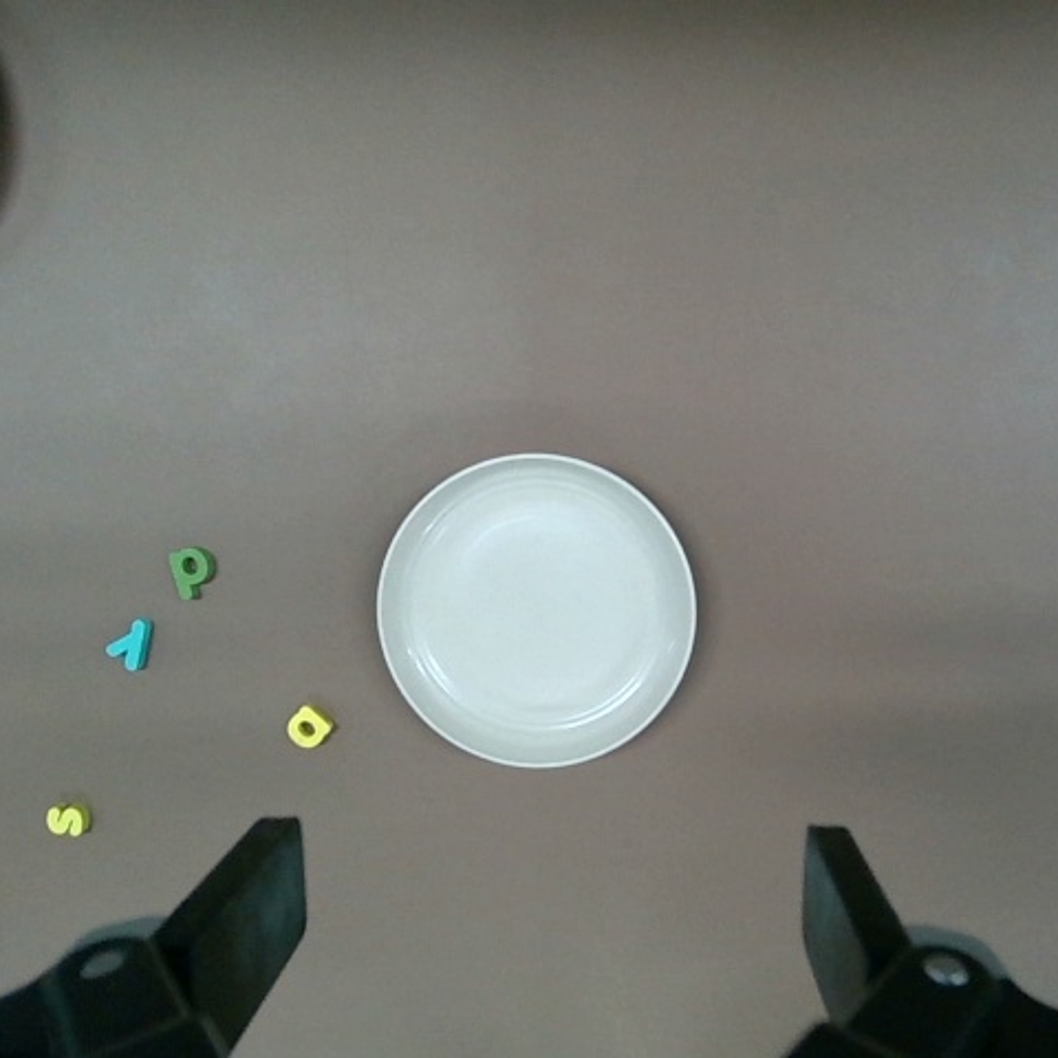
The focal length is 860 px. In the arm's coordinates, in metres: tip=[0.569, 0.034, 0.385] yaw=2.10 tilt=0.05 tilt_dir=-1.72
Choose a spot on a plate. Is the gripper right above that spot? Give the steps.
Plate: pixel (536, 594)
Spot straight below the gripper: (620, 576)
Error right in the image ~ -0.053 m
Error up in the image ~ -0.012 m
Image right, in the arm's axes = (cos(yaw), sin(yaw)) = (cos(2.10), sin(2.10)) = (-0.505, 0.863)
Image up, in the arm's axes = (-sin(yaw), cos(yaw)) = (-0.863, -0.505)
Move = error right * image right + error up * image up = -0.053 * (-0.505, 0.863) + (-0.012) * (-0.863, -0.505) = (0.037, -0.040) m
New position = tip + move = (0.569, 0.034) + (0.037, -0.040) = (0.606, -0.006) m
Length of the move = sqrt(0.037**2 + (-0.040)**2) = 0.054 m
Lined up (within 0.02 m)? 0.054 >= 0.02, so no
